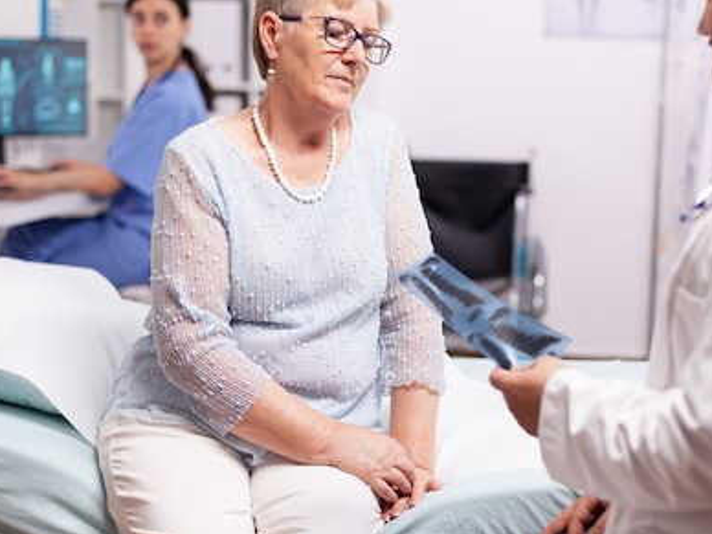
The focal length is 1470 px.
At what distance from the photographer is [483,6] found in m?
5.62

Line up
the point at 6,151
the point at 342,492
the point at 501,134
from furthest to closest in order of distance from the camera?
1. the point at 501,134
2. the point at 6,151
3. the point at 342,492

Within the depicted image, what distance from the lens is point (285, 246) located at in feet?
6.68

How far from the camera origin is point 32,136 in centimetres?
454

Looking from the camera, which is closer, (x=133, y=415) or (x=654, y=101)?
(x=133, y=415)

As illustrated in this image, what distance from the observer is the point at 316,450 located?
1.96m

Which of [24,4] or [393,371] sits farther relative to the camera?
[24,4]

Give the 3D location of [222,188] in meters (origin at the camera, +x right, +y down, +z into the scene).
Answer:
(-0.18, -0.11, 2.01)

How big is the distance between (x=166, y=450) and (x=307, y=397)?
8.7 inches

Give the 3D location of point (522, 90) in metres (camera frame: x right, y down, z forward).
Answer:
(0.64, -0.68, 5.64)

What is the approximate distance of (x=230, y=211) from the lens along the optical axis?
2008 millimetres

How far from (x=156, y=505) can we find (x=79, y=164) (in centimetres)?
262

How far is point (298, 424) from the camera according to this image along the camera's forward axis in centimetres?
195

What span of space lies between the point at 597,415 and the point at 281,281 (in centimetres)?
80

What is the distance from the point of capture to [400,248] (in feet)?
7.11

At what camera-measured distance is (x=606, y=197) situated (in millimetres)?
5622

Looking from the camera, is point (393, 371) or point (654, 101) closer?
point (393, 371)

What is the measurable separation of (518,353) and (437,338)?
693 mm

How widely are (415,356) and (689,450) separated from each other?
0.95 m

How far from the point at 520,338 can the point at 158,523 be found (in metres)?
0.60

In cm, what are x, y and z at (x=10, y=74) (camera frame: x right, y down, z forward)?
(-104, -58, 447)

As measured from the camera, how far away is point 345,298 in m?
2.09

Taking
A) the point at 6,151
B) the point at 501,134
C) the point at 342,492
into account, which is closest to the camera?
the point at 342,492
